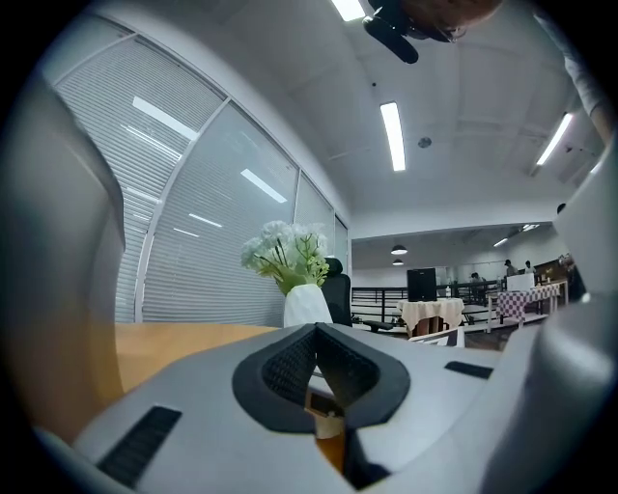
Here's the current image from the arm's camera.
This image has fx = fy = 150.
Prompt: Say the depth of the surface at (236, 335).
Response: about 0.50 meters

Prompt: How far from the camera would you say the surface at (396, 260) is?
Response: about 6.23 meters

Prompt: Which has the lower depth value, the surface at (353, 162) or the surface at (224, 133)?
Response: the surface at (224, 133)

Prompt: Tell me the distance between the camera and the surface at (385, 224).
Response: about 3.03 meters

